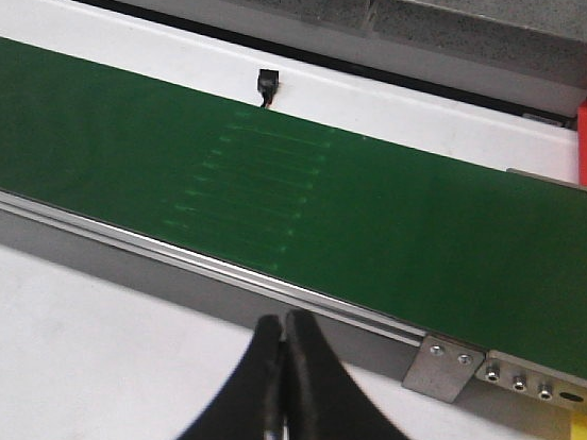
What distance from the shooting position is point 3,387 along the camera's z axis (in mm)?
330

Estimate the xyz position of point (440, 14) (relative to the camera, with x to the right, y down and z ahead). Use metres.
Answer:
(0.134, -0.188, 0.481)

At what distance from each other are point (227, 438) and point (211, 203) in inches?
11.14

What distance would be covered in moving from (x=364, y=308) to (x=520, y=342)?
0.286ft

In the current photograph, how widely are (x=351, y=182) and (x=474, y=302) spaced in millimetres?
114

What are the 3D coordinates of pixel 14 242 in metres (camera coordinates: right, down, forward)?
(-0.212, 0.017, 0.398)

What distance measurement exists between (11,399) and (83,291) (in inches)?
3.21

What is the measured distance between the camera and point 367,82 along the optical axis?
1.830 feet

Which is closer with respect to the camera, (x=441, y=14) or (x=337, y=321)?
(x=337, y=321)

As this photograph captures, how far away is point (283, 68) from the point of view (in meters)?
0.564

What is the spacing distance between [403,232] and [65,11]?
0.500 metres

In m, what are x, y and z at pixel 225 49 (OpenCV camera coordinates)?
(-0.075, -0.190, 0.581)

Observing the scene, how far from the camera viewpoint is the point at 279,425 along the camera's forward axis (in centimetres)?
7.8

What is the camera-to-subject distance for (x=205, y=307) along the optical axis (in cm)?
36.9

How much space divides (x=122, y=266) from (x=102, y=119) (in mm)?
111

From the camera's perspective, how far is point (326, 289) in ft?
1.014

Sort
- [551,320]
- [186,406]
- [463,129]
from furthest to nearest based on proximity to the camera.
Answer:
1. [463,129]
2. [186,406]
3. [551,320]

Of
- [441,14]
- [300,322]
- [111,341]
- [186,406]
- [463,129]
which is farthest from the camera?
[463,129]

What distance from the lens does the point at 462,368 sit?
0.306 meters

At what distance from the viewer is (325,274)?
316 mm

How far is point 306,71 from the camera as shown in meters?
0.564

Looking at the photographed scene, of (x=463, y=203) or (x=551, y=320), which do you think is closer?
(x=551, y=320)

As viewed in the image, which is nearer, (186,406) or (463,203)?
(186,406)
